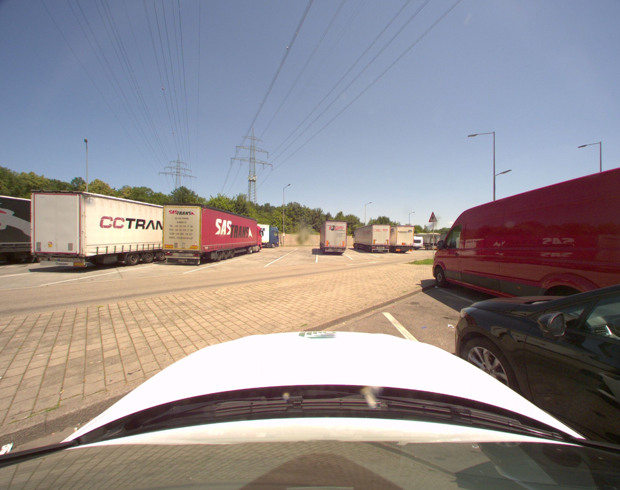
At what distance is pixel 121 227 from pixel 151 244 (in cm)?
267

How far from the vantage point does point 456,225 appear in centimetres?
720

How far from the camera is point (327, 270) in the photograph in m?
12.6

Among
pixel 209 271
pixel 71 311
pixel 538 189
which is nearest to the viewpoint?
pixel 538 189

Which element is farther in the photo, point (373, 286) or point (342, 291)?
point (373, 286)

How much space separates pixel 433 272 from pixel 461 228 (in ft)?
7.81

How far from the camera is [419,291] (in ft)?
24.0

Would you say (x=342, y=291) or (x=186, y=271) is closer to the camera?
(x=342, y=291)

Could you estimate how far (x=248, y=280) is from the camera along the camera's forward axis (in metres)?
9.51

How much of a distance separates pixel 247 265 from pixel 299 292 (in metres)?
10.1

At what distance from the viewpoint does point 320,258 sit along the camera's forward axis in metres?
22.9

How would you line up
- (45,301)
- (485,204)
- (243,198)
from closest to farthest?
(485,204) → (45,301) → (243,198)

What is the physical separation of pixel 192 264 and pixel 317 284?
38.2ft

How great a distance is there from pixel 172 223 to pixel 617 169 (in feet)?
58.4

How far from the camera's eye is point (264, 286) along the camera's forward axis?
7.40 m

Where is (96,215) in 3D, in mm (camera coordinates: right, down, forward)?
(-11350, -1427, 12115)

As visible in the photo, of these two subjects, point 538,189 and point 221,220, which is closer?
point 538,189

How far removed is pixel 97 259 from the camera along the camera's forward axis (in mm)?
14302

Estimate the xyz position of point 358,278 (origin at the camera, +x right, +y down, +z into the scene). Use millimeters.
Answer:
(1762, 1356, 9201)

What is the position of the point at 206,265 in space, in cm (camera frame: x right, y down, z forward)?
(-727, 147, 1564)

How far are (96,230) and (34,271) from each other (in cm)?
372

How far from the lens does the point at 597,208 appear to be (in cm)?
329

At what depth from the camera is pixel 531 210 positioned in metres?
4.40
